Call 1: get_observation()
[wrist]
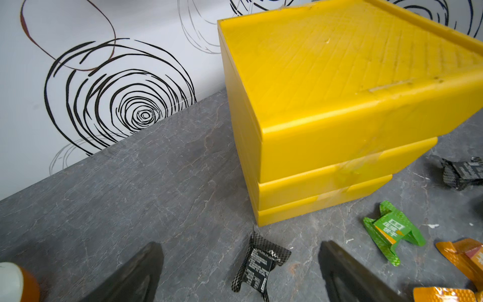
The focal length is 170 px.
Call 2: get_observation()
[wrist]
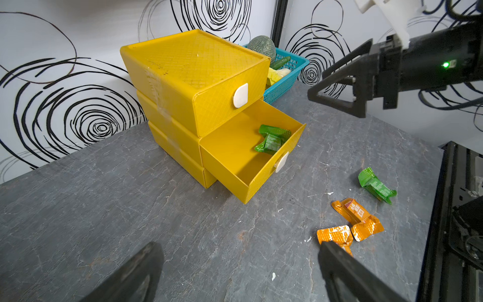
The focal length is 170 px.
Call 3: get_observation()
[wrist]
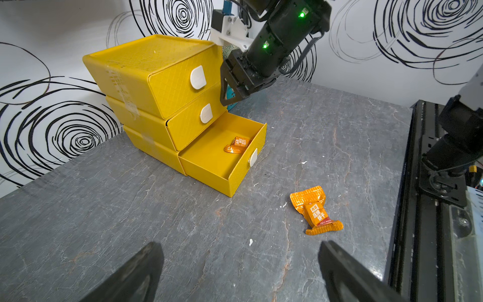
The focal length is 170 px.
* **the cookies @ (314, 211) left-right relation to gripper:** Right.
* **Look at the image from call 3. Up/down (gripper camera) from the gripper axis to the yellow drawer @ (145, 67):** Up.
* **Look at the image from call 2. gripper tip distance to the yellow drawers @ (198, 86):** 20.8 cm.
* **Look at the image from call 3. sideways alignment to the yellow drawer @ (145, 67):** 15.3 cm left.
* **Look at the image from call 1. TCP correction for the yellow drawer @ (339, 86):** 7.4 cm right and 7.3 cm up.
